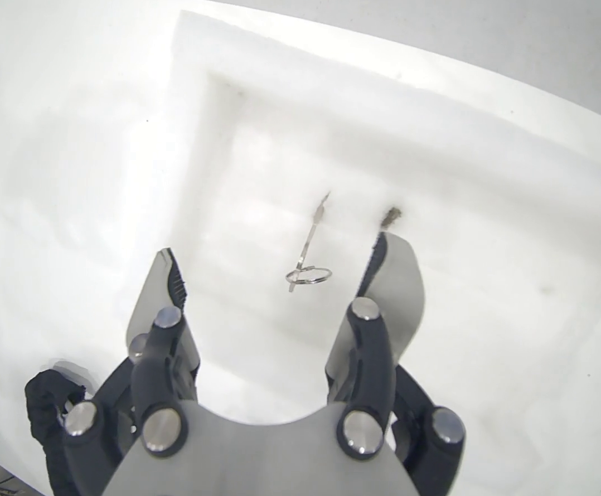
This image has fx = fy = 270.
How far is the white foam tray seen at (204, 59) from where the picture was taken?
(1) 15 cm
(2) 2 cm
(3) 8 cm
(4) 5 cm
(1)
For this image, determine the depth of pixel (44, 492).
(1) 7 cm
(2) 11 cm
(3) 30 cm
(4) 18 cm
(3)
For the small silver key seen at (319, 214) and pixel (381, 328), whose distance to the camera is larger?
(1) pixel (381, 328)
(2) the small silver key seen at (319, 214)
(2)
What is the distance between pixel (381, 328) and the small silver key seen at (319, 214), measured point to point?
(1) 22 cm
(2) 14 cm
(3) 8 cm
(3)
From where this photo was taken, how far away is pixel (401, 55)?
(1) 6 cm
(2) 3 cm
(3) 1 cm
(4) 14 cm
(4)
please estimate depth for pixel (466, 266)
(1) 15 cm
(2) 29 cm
(1)
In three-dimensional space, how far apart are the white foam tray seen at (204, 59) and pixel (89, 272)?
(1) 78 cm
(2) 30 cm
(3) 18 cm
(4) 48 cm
(3)
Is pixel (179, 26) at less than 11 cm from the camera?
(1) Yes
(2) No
(2)
